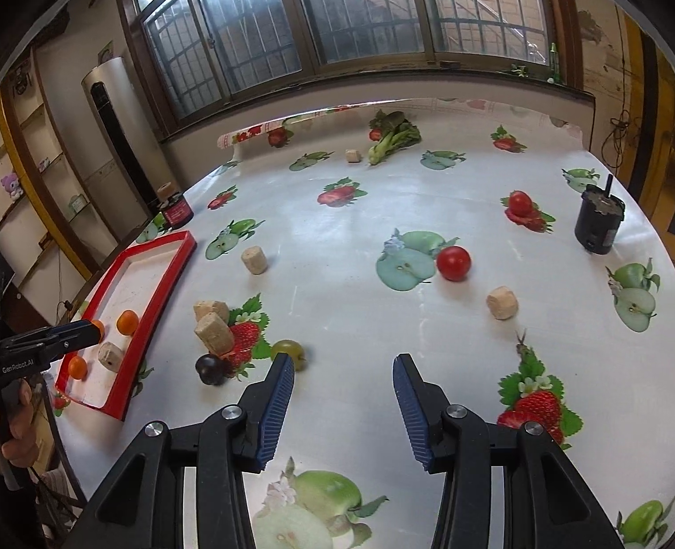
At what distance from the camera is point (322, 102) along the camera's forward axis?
1217 mm

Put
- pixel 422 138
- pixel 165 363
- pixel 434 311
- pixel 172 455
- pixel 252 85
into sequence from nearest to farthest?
pixel 172 455 → pixel 434 311 → pixel 165 363 → pixel 422 138 → pixel 252 85

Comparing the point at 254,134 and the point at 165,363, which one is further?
the point at 254,134

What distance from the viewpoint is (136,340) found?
24.7 cm

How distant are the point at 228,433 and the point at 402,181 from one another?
1.291ft

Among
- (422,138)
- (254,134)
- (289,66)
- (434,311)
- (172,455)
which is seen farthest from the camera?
(289,66)

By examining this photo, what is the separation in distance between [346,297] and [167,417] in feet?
0.71

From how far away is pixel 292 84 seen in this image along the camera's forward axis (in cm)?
123.0

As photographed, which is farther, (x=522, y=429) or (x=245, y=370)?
(x=245, y=370)

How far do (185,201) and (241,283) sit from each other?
30.3 centimetres

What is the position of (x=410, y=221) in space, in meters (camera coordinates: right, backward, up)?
(0.087, -0.315, 0.064)

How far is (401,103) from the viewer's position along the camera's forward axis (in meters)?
0.48

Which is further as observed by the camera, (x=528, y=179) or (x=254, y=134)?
(x=254, y=134)

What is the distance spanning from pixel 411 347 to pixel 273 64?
180.0cm

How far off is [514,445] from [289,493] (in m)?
0.16

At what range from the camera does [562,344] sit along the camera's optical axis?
0.540ft

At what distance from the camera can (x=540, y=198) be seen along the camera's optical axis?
0.984ft

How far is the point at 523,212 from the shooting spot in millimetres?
271

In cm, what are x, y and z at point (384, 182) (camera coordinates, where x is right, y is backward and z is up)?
(7.0, -39.4, 14.1)

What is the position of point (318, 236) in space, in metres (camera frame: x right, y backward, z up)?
(-0.024, -0.333, 0.047)

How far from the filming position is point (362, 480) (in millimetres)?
141

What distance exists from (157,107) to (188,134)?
1.395 ft

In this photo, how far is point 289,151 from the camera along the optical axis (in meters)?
0.61
